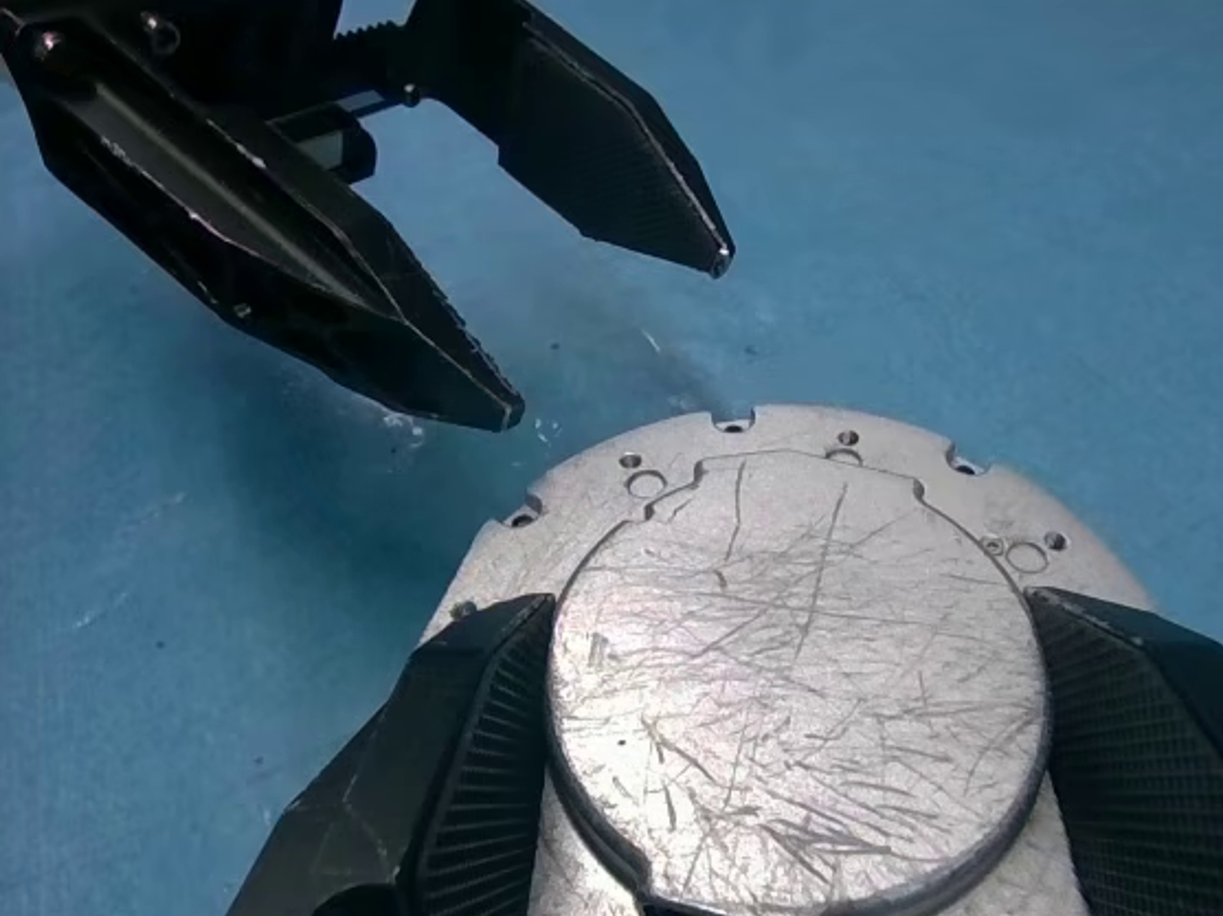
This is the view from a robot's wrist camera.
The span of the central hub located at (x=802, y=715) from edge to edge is 2 inches.
